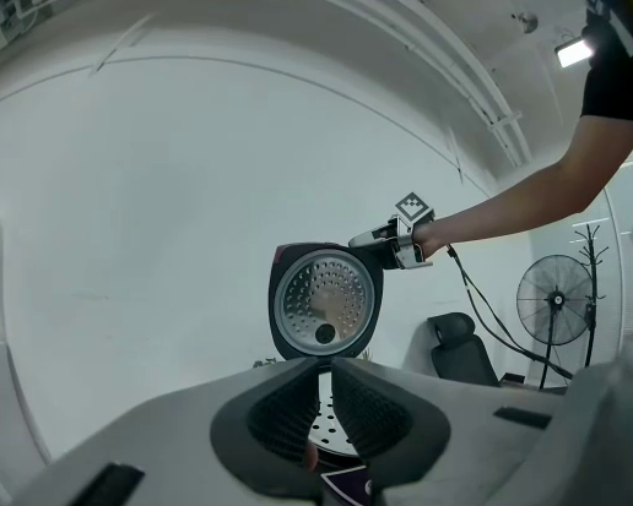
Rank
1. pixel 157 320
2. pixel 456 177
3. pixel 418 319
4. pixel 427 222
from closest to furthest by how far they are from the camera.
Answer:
pixel 427 222
pixel 157 320
pixel 418 319
pixel 456 177

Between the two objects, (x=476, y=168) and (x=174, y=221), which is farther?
(x=476, y=168)

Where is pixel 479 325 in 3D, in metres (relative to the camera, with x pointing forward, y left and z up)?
(1.080, -1.262, -0.544)

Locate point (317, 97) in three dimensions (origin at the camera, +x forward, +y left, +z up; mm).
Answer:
(809, 5, 803)

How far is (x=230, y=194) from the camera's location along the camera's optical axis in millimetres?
578

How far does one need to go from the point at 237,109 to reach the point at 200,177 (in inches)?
13.74

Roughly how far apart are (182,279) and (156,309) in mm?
119

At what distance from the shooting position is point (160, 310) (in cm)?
43.8

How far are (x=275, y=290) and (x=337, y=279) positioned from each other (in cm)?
13.6

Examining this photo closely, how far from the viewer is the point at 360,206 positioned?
2.553 ft

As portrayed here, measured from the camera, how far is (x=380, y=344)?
0.699 metres

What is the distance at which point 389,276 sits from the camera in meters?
0.776

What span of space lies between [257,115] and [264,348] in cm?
88.2

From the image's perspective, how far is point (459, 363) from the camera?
68.5 cm

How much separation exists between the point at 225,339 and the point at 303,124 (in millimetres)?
895

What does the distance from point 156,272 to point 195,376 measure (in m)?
0.333

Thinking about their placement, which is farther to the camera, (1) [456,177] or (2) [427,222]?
(1) [456,177]

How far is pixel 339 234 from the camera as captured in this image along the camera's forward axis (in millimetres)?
711

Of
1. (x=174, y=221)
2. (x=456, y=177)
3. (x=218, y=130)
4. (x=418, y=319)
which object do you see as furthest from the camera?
(x=456, y=177)

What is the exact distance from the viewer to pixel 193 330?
1.526 feet

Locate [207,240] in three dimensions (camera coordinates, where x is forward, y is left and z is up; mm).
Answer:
(529, 333, 41)

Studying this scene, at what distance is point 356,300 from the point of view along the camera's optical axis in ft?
1.338

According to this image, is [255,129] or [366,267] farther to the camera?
[255,129]
